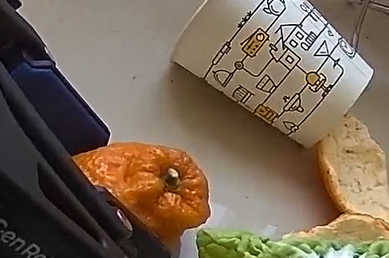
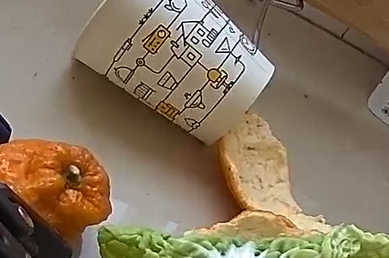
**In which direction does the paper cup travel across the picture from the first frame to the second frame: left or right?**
Left

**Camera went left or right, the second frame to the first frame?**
Left

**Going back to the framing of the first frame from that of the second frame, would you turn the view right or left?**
Left

